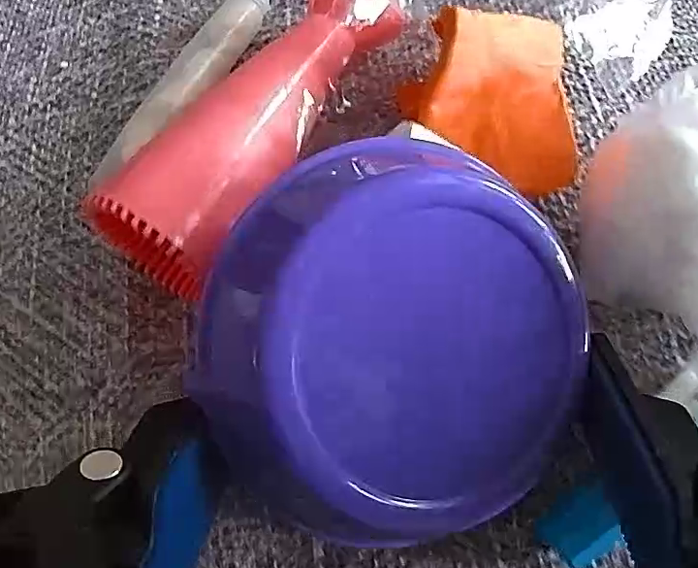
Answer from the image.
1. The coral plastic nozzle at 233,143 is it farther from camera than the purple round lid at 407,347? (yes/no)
yes
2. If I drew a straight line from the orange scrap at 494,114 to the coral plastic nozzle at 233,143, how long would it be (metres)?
0.056 metres
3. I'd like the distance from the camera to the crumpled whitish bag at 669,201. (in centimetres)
10.6 centimetres
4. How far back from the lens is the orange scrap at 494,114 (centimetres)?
12.2 centimetres
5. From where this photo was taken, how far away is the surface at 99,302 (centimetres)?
13.7 centimetres
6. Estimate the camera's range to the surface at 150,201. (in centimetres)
10.6 centimetres
